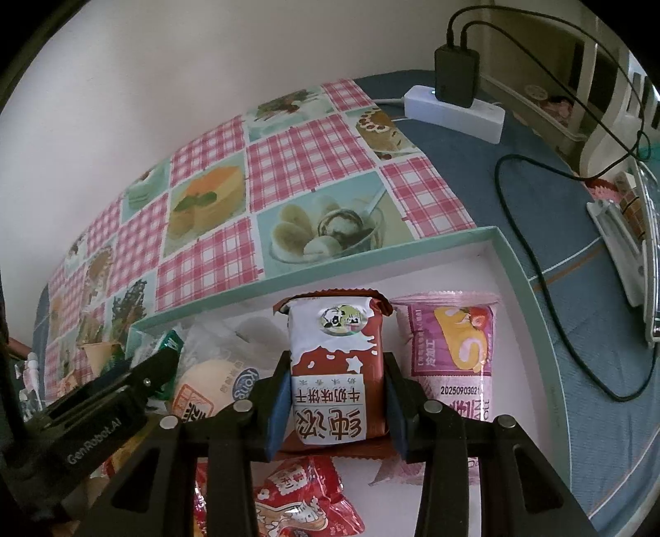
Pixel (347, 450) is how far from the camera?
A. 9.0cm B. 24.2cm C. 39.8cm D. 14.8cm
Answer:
A
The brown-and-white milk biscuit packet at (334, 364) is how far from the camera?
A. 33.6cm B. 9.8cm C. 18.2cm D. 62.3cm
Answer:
B
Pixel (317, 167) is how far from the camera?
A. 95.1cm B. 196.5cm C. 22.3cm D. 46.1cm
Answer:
C
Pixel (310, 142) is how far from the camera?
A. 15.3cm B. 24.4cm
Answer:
B
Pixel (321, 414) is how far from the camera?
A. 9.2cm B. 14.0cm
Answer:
A
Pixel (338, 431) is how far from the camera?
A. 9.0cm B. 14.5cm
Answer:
A
